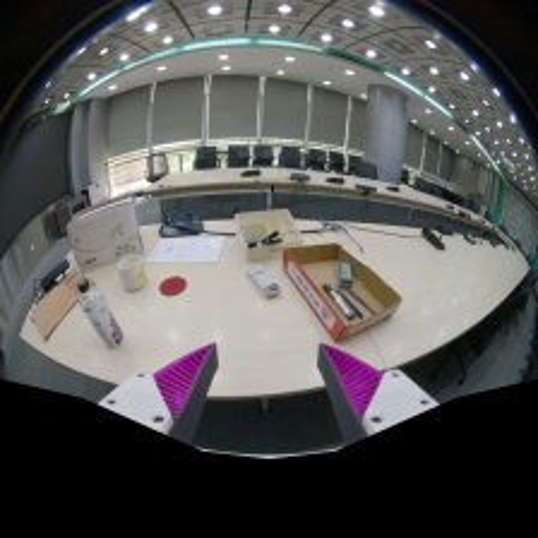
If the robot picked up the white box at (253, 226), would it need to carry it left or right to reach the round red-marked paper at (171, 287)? Left.
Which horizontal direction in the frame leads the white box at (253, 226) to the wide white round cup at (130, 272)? Left.
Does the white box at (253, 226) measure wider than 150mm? Yes.
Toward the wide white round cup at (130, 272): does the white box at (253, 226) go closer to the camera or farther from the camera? Closer.
